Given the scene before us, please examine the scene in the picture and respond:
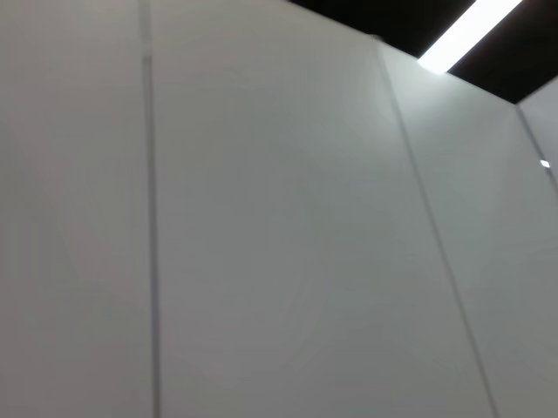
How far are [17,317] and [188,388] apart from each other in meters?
0.107

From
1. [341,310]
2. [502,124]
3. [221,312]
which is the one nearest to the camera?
[221,312]

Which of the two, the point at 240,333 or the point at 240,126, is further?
the point at 240,126

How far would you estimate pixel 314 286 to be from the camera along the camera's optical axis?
42.5cm

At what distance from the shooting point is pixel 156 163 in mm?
392

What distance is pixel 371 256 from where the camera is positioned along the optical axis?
483mm

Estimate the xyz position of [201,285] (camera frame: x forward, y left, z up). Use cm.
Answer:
(36.6, 4.9, -5.1)

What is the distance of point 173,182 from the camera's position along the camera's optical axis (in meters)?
0.393

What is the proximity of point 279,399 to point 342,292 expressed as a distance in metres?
0.113

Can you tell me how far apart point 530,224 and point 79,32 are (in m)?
0.580

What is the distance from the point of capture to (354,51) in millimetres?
648

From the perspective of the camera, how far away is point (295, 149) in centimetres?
49.1

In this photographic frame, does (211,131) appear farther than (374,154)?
No

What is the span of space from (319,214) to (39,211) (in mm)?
232

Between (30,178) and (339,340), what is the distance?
0.819 ft

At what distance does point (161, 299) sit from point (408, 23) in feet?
6.013

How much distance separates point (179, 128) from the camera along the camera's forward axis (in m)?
0.421

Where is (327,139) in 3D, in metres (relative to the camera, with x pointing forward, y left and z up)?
(0.528, -0.054, 0.071)

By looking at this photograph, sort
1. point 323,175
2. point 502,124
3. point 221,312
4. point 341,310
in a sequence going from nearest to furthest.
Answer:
1. point 221,312
2. point 341,310
3. point 323,175
4. point 502,124

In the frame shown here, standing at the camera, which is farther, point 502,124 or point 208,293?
point 502,124

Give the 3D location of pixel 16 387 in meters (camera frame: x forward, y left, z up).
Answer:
(0.276, 0.132, -0.091)

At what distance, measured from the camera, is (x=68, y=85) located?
381 millimetres

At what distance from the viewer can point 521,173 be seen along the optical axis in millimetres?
755
